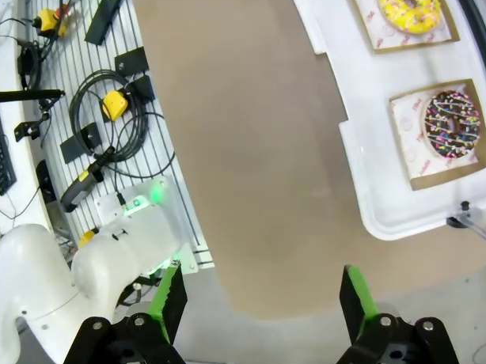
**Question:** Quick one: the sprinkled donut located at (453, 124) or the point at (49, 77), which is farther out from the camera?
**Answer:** the point at (49, 77)

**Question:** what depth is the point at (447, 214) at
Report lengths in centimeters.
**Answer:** 35 centimeters

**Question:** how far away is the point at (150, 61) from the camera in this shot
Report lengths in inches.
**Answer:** 17 inches

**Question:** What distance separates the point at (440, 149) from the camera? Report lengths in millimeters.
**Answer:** 321 millimeters

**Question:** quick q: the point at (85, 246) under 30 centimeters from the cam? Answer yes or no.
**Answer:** no

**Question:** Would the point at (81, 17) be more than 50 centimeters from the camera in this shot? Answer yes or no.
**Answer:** yes

